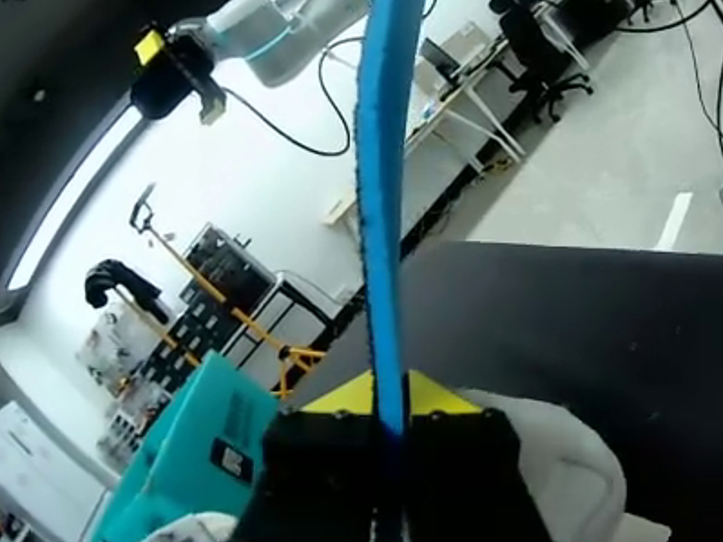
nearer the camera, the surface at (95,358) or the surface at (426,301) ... The surface at (426,301).
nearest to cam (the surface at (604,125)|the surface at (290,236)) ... The surface at (604,125).
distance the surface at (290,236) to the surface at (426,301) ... 2.72m.
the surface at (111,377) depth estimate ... 2.98m.
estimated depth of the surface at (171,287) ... 2.97m.
